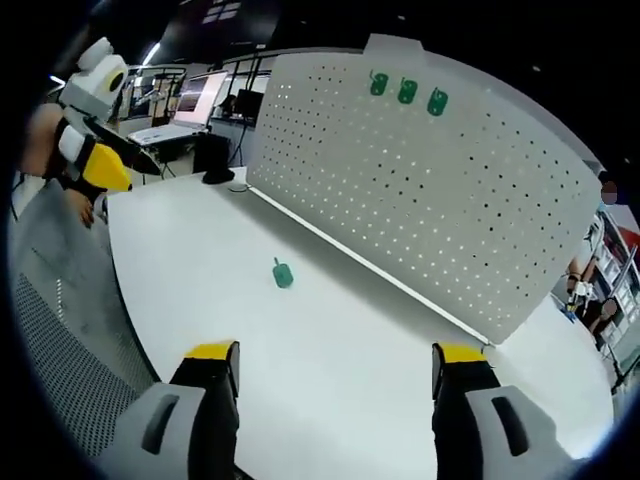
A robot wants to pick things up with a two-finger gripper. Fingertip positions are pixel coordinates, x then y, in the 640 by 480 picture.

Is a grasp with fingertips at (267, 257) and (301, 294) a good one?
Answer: Yes

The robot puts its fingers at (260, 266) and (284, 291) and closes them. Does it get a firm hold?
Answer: No

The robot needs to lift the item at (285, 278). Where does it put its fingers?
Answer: [[265, 264], [300, 286]]

